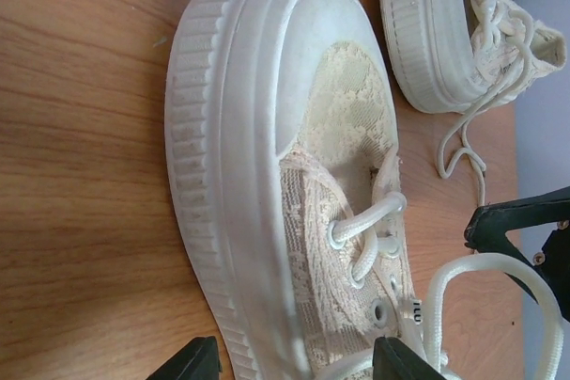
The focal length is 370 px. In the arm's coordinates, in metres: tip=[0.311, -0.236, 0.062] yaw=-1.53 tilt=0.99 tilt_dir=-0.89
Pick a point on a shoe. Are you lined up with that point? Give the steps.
Shoe: pixel (290, 201)
Going straight down, the gripper lands at: (296, 360)
Offset right in the image ~ 0.003 m
Offset up in the image ~ 0.042 m
Image right, in the arm's axes = (cos(yaw), sin(yaw)) = (cos(-1.53), sin(-1.53)) = (0.041, -0.999)
Image up, in the arm's axes = (-sin(yaw), cos(yaw)) = (0.999, 0.041)
Move = offset right * image right + offset up * image up = 0.003 * (0.041, -0.999) + 0.042 * (0.999, 0.041) = (0.042, -0.001) m
Target = tip + move = (0.311, -0.236) + (0.042, -0.001) = (0.353, -0.237) m
Length of the move = sqrt(0.042**2 + (-0.001)**2) = 0.042 m
Lined up (within 0.02 m)? 0.042 >= 0.02, so no
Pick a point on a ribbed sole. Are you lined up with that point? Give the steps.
Ribbed sole: pixel (198, 58)
Going straight down, the gripper lands at: (296, 360)
Offset right in the image ~ -0.016 m
Offset up in the image ~ 0.085 m
Image right, in the arm's axes = (cos(yaw), sin(yaw)) = (cos(-1.53), sin(-1.53)) = (0.041, -0.999)
Image up, in the arm's axes = (-sin(yaw), cos(yaw)) = (0.999, 0.041)
Move = offset right * image right + offset up * image up = -0.016 * (0.041, -0.999) + 0.085 * (0.999, 0.041) = (0.084, 0.019) m
Target = tip + move = (0.311, -0.236) + (0.084, 0.019) = (0.395, -0.217) m
Length of the move = sqrt(0.084**2 + 0.019**2) = 0.086 m
Lined up (within 0.02 m)? 0.086 >= 0.02, so no
